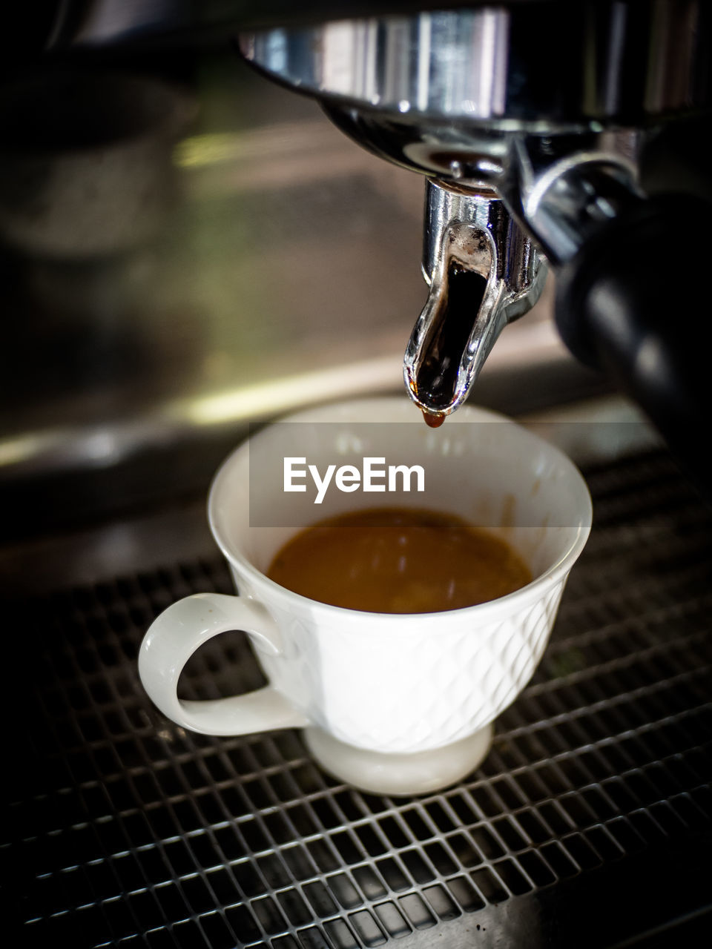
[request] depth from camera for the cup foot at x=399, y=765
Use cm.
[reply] About 29.3 cm
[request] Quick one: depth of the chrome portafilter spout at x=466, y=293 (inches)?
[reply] About 9.9 in
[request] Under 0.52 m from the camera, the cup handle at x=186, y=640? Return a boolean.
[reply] True
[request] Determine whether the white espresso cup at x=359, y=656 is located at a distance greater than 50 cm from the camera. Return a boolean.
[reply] False
